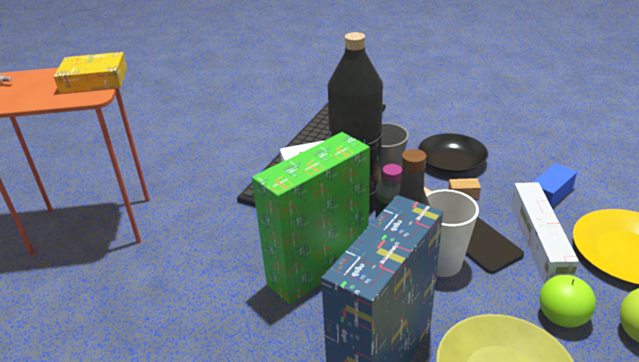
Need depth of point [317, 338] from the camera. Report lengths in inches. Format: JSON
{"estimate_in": 30.3}
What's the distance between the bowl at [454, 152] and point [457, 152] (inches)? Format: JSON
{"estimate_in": 0.3}
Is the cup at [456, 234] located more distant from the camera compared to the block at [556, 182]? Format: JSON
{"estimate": false}
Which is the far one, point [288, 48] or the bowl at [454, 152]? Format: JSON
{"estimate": "point [288, 48]"}
